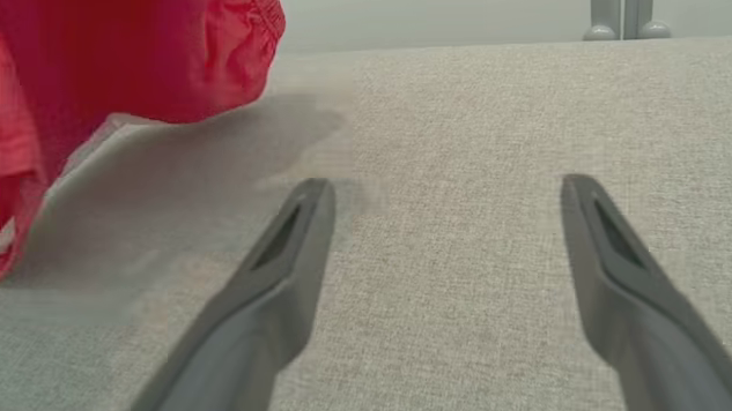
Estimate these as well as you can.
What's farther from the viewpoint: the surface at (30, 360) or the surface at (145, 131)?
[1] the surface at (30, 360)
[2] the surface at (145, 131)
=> 2
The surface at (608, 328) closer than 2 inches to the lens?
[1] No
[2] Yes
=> 1
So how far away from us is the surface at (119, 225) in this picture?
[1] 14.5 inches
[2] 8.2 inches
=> 1
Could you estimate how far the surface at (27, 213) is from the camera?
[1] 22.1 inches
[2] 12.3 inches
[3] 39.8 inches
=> 2
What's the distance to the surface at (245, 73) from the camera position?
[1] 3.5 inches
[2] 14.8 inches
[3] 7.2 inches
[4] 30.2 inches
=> 2
